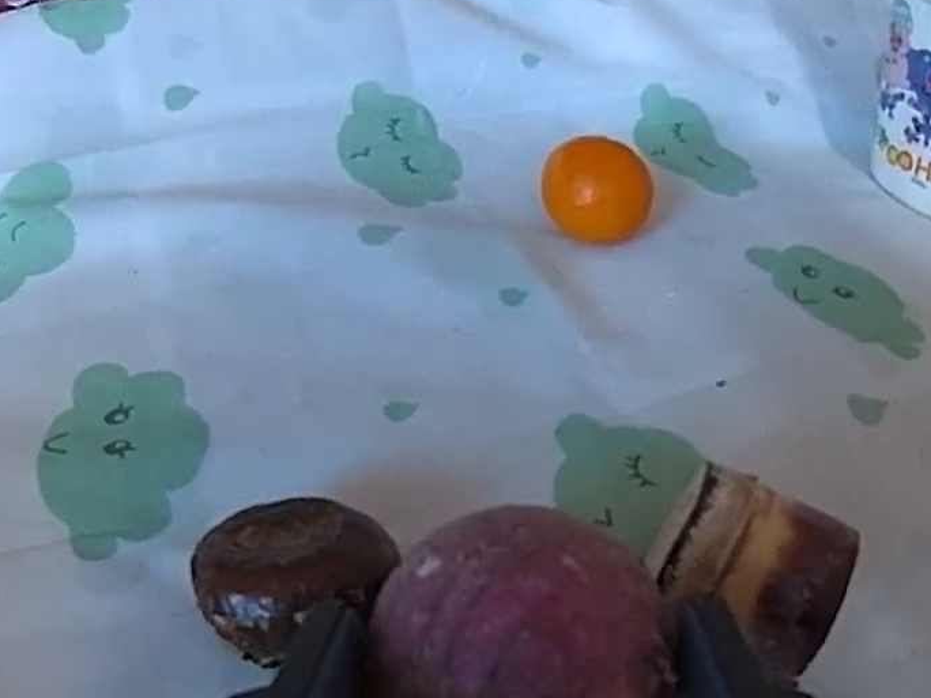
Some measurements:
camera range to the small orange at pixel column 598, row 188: 10.1 inches
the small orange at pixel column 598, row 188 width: 1.4 inches
